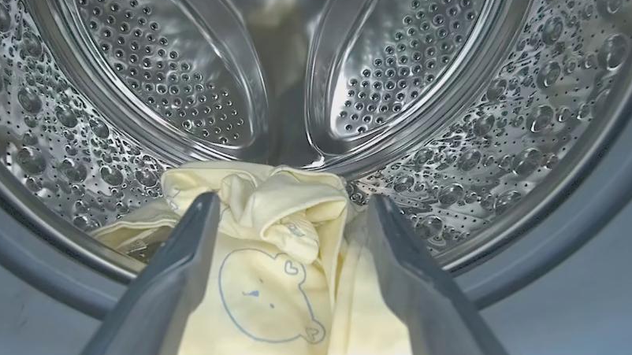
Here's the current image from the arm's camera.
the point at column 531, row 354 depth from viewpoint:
152 mm
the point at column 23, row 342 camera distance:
156 mm
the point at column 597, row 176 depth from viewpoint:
151 mm
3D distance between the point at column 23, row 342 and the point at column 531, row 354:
210 mm
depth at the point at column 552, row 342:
149 mm
